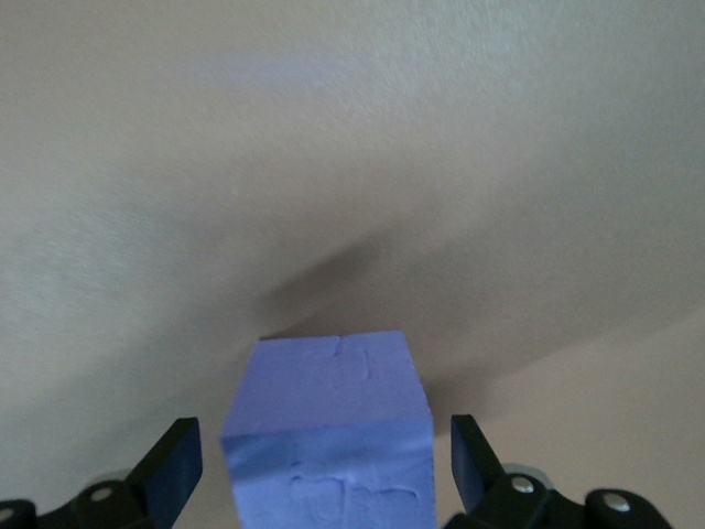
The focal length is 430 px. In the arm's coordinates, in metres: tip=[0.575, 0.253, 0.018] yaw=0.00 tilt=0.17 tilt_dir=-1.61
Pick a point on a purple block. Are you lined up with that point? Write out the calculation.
Purple block: pixel (326, 440)
Going straight down, the gripper lands at: (327, 421)
Offset right in the picture: about 0.003 m
Offset up in the picture: about 0.026 m (as if seen from straight overhead; perspective puts the point's pixel below the landing spot)
Picture right, in the arm's axes = (cos(yaw), sin(yaw)) = (cos(0.00), sin(0.00)) = (1.000, 0.000)
Picture up, in the arm's axes = (-sin(yaw), cos(yaw)) = (0.000, 1.000)
Move = offset right * picture right + offset up * picture up = 0.003 * (1.000, 0.000) + 0.026 * (0.000, 1.000) = (0.003, 0.026) m
Goal = tip + move = (0.575, 0.253) + (0.003, 0.026) = (0.578, 0.279) m
Length of the move = sqrt(0.003^2 + 0.026^2) = 0.026 m
Lined up (within 0.02 m)? 0.026 >= 0.02, so no
